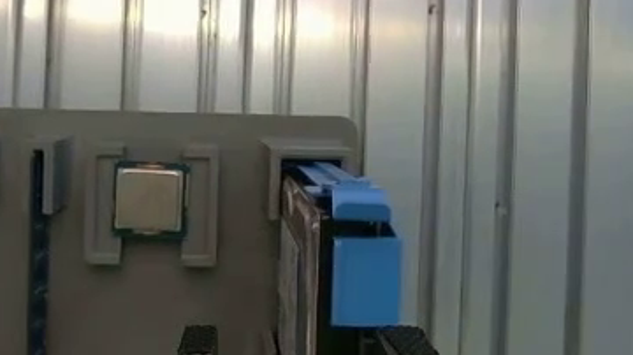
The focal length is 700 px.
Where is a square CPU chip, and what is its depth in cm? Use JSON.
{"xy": [150, 199], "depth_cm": 34.1}
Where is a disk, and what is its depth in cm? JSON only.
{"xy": [347, 253], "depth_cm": 20.5}
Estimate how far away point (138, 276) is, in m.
0.35
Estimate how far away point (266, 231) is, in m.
0.35
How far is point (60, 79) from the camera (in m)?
0.36
